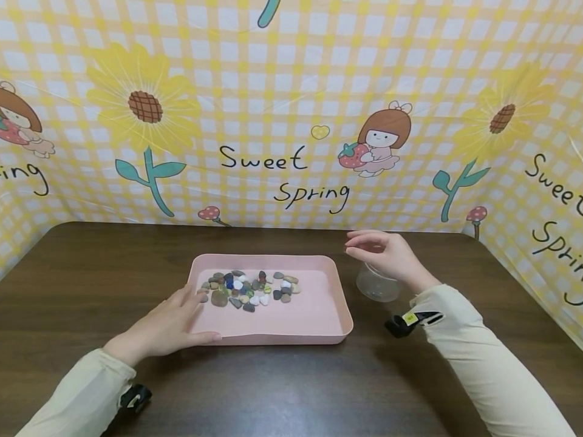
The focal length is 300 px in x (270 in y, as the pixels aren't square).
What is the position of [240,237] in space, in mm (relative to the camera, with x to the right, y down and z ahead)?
(-119, 49, 686)

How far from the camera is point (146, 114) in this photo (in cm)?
47.7

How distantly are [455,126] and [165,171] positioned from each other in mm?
542

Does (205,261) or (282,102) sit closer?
(282,102)

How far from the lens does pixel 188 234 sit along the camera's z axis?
675mm

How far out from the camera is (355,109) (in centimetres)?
49.3

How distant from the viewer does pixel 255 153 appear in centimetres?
52.7

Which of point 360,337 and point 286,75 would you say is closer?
point 286,75

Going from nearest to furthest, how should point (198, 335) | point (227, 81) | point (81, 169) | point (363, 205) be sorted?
point (198, 335)
point (227, 81)
point (81, 169)
point (363, 205)

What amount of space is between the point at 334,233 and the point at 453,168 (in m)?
0.289

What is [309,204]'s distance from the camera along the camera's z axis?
643mm

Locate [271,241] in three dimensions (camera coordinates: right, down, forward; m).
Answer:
(-0.046, 0.059, 0.686)

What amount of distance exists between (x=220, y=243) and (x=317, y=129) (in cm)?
34.5

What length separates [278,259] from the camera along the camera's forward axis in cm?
60.6

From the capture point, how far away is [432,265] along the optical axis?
0.659 m

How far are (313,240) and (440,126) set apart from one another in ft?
1.162

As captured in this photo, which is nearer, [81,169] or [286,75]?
[286,75]

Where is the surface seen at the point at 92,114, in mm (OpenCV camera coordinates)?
(-333, -194, 471)

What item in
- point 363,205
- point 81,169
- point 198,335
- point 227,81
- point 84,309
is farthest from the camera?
point 363,205

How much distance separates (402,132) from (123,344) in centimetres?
55.4

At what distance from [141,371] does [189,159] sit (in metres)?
0.391

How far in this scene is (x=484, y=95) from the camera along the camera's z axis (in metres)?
0.518

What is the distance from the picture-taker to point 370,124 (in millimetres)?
529
